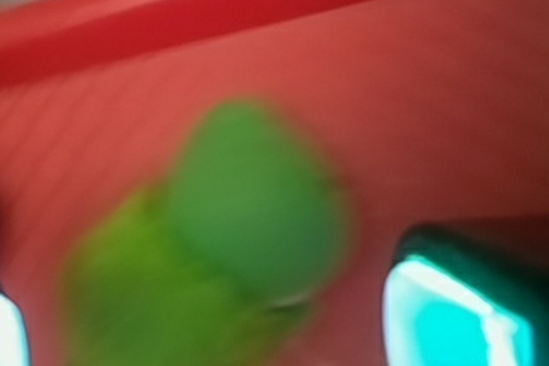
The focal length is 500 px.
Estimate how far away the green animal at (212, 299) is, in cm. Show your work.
Real size ≈ 4.8 cm
Opposite edges: (120, 205), (269, 358)
Size in the image = √((269 − 120)² + (358 − 205)²) = 214 px
Depth = focal length × real size / size in the image = 500 × 4.8 / 214 = 11.2 cm
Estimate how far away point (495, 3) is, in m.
0.110
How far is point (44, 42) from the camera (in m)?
0.115
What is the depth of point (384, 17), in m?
0.115
